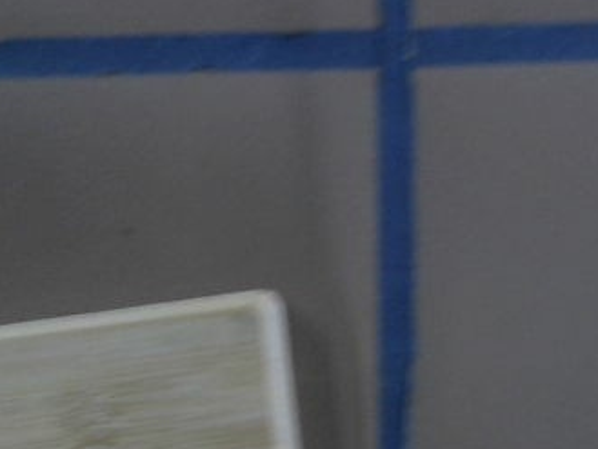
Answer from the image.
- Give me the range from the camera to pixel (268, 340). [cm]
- The depth is 20.1 centimeters.
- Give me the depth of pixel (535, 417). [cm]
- Depth: 21.0 centimeters.
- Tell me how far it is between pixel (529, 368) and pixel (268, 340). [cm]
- It comes to 6.7 centimeters.
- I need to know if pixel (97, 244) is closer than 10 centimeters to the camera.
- No.
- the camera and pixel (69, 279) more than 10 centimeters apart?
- Yes.
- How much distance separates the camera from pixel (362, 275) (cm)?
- 21.4 centimeters.
